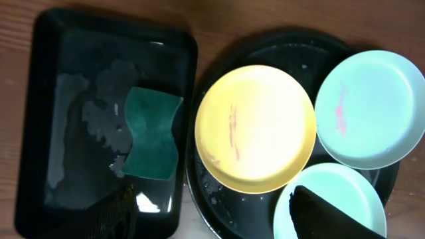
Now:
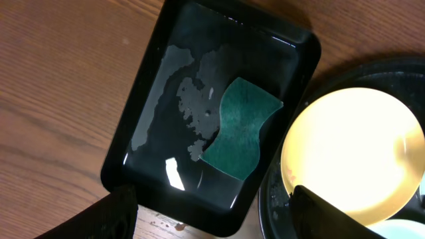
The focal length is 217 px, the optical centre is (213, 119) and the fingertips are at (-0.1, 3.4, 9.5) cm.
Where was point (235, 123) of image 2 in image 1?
[144, 130]
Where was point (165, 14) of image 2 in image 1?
[40, 45]
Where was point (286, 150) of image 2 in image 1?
[202, 138]
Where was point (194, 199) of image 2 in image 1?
[133, 214]
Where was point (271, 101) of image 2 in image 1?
[170, 99]
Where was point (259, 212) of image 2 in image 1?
[195, 203]
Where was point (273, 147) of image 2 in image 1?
[186, 140]
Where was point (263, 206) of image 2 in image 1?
[198, 196]
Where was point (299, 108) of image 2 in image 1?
[197, 99]
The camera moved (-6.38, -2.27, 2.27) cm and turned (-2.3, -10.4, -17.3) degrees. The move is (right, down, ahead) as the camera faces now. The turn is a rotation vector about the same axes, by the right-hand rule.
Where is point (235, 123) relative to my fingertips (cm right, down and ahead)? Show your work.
In image 1: (144, 130)
Lens distortion: small
With the camera's turn undone = (144, 130) rotated by (2.3, 10.4, 17.3) degrees = (186, 107)
Disparity in x = 186 − 235 = -49 px
Pixels from centre = 186 − 213 = -27 px
Depth = (focal length × move right − pixels from centre × move ahead) / disparity = (217 × (-6.38) − (-27) × 2.27) / (-49) = (-1384.46 − (-61.29)) / (-49) = -1323.17 / (-49) = 27.0 cm
Right of the camera = (x − centre x) × depth / focal length = (235 − 213) × 27.0 / 217 = 2.7 cm
Down from the camera = (y − centre y) × depth / focal length = (123 − 119) × 27.0 / 217 = 0.5 cm
From the fingertips = (right, down, depth) − fingertips = (2.7, 0.5, 27.0) − (-0.1, 3.4, 9.5) = (2.8, -2.9, 17.5) cm
Between the fingers? no
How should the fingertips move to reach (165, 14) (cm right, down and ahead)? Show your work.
In image 1: (40, 45)
Lens distortion: small
With the camera's turn undone = (40, 45) rotated by (2.3, 10.4, 17.3) degrees = (121, 5)
Disparity in x = 121 − 165 = -44 px
Pixels from centre = 121 − 213 = -92 px
Depth = (focal length × move right − pixels from centre × move ahead) / disparity = (217 × (-6.38) − (-92) × 2.27) / (-44) = (-1384.46 − (-208.84)) / (-44) = -1175.62 / (-44) = 26.7 cm
Right of the camera ≈ -6.0 cm
Down from the camera ≈ -13.1 cm
From the fingertips = (right, down, depth) − fingertips = (-6.0, -13.1, 26.7) − (-0.1, 3.4, 9.5) = (-5.9, -16.5, 17.2) cm
Between the fingers? no
